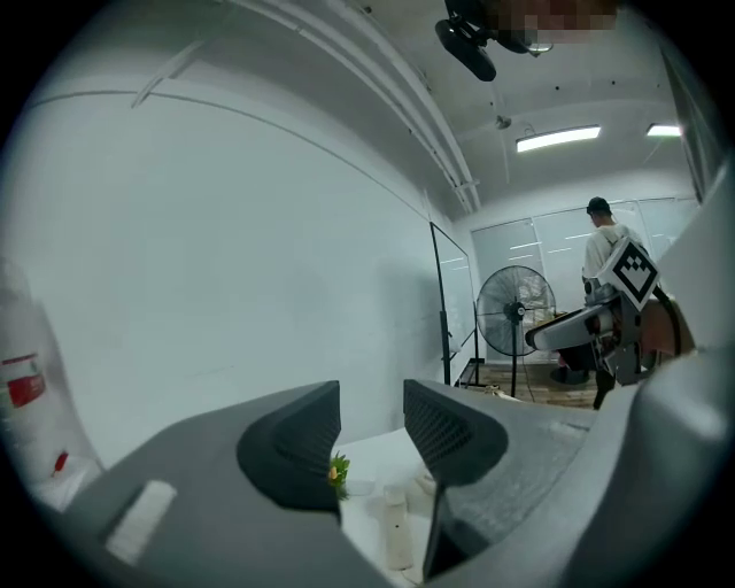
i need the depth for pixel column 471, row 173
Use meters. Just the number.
2.53
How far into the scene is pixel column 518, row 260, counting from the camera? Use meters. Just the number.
2.21
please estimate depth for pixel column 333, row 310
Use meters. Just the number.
0.77
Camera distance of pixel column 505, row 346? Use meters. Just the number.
1.25
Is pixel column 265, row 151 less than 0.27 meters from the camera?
Nope.
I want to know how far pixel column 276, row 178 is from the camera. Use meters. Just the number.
0.61
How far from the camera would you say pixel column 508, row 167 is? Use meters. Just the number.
1.95
